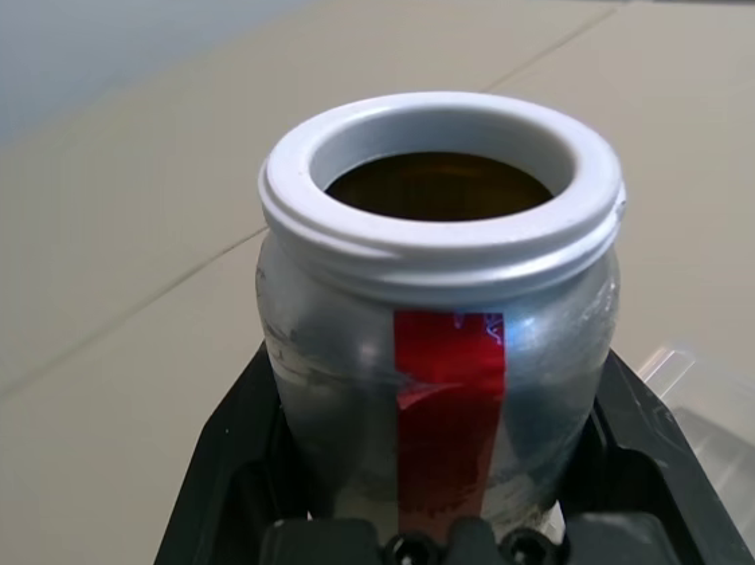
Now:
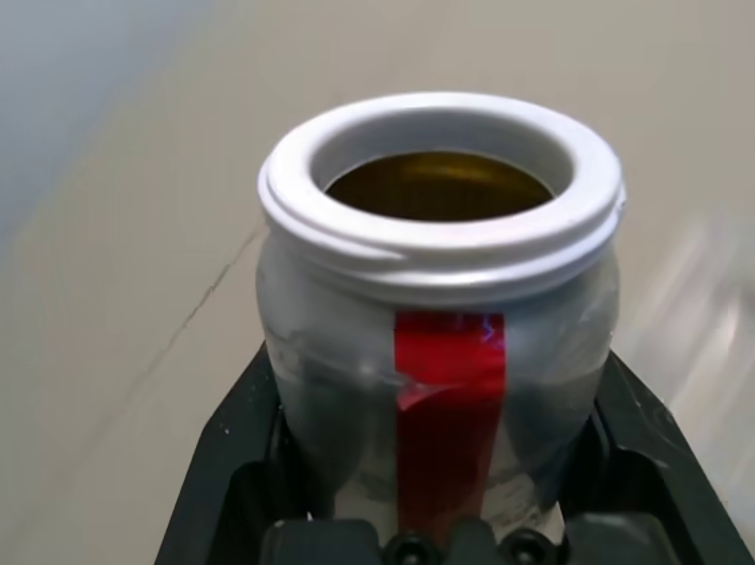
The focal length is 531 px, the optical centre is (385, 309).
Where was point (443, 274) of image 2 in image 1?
moved
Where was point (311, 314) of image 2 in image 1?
moved
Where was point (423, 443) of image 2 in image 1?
on the gripper
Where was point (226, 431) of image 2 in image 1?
on the gripper
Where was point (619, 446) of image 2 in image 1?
on the gripper
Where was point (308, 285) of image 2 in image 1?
on the gripper
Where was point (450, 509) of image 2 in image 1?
on the gripper
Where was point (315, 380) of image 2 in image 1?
on the gripper
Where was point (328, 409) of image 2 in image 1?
on the gripper
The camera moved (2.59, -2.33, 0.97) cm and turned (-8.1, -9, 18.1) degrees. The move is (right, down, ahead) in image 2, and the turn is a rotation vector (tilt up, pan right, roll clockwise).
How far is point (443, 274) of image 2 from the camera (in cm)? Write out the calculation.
Match in image 1: it moved, so can't triangulate
Depth by eye ~ 6.0 cm
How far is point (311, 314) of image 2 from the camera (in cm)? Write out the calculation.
Match in image 1: it moved, so can't triangulate
Depth by eye ~ 6.8 cm
